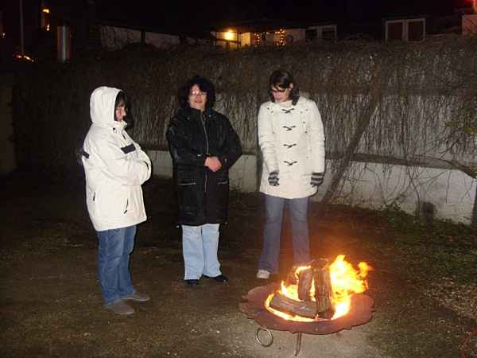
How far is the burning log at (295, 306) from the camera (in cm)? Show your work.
Edge pixels: (270, 299), (316, 312)
True size ≈ 33.5 cm
Size in the image = √((316 − 270)² + (312 − 299)²) = 48 px
Focal length ≈ 500 px
Depth = focal length × true size / size in the image = 500 × 33.5 / 48 = 349.0 cm
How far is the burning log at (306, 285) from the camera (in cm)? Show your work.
Edge pixels: (307, 266), (306, 301)
True size ≈ 24.5 cm
Size in the image = √((307 − 306)² + (301 − 266)²) = 35 px
Depth = focal length × true size / size in the image = 500 × 24.5 / 35 = 350.0 cm
